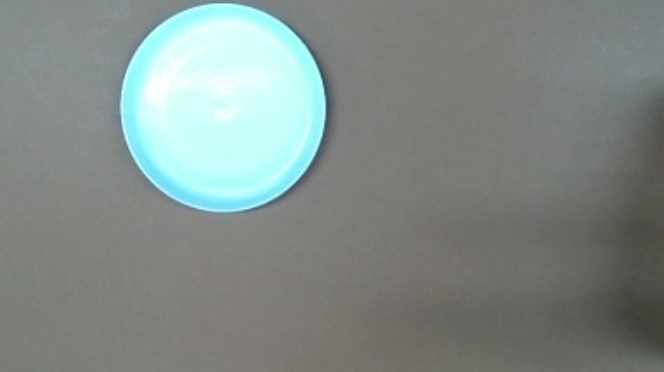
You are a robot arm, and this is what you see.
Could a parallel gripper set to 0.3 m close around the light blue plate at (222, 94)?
yep

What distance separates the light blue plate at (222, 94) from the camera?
approx. 606 mm

